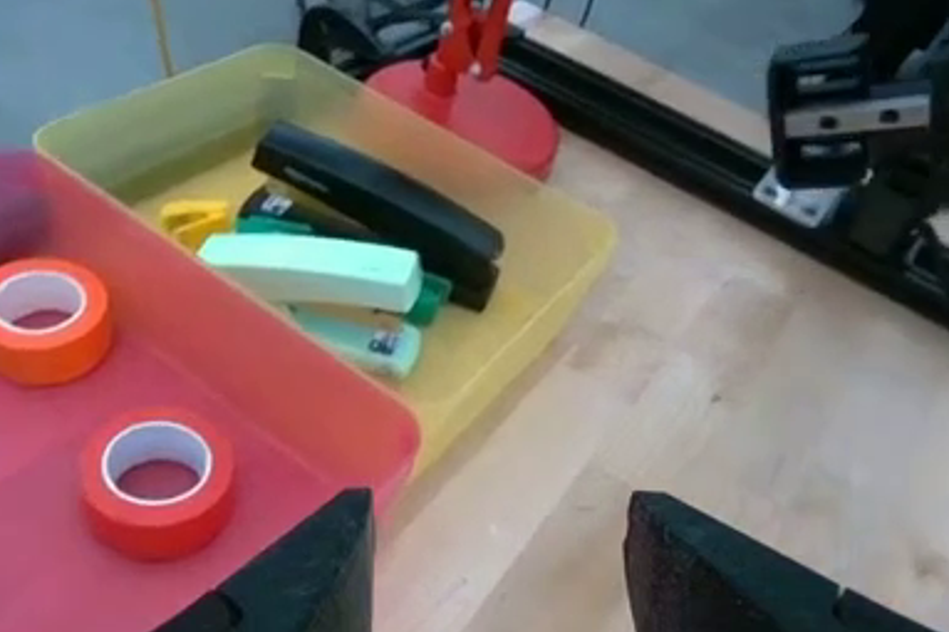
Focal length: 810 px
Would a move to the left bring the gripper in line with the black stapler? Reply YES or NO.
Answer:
YES
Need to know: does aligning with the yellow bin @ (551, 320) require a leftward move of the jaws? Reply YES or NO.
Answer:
NO
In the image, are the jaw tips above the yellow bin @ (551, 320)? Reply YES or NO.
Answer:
NO
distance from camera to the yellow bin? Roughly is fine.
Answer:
Roughly 41 cm
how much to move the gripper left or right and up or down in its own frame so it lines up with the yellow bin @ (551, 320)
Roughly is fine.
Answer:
Right by 6 cm, down by 6 cm
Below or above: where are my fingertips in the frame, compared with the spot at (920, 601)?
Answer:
Above
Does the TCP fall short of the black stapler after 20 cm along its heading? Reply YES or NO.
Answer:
YES
